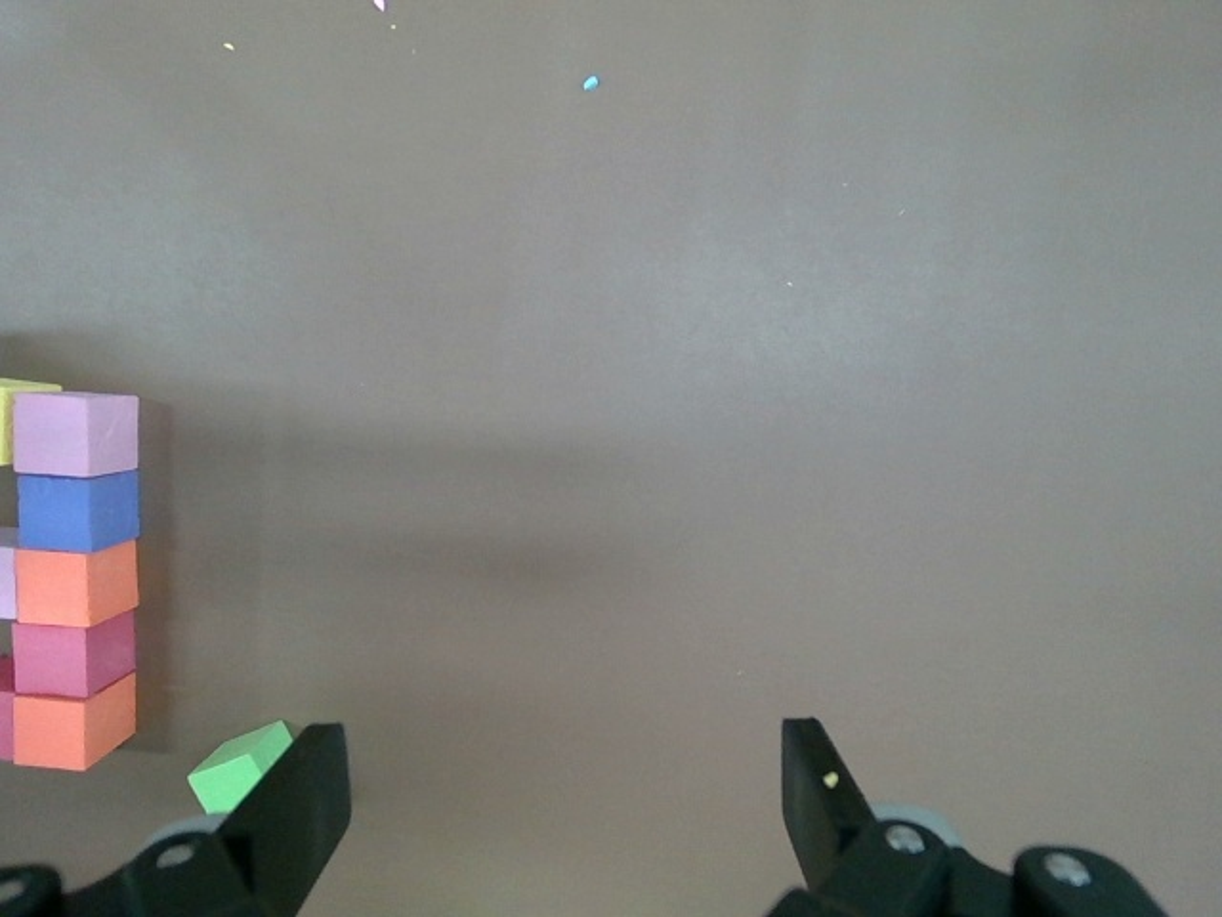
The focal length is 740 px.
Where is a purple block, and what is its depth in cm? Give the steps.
Location: (69, 434)
Endpoints: (76, 392), (76, 476)
Size in the image = 476 − 392 = 84 px
Actual size ≈ 6.6 cm
Depth = focal length × actual size ÷ size in the image = 740 × 6.6 ÷ 84 = 58.1 cm
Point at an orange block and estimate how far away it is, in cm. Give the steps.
Location: (65, 734)
Endpoints: (70, 699), (84, 768)
Size in the image = √((84 − 70)² + (768 − 699)²) = 70 px
Actual size ≈ 5.9 cm
Depth = focal length × actual size ÷ size in the image = 740 × 5.9 ÷ 70 = 62.4 cm
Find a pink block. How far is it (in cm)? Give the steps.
Location: (62, 660)
Endpoints: (72, 627), (79, 695)
Size in the image = √((79 − 72)² + (695 − 627)²) = 68 px
Actual size ≈ 5.7 cm
Depth = focal length × actual size ÷ size in the image = 740 × 5.7 ÷ 68 = 62.0 cm
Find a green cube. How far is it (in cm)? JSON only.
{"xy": [231, 772], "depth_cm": 59.7}
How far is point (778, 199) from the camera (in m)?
0.58
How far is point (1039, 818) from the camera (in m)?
0.64
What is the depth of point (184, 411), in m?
0.62
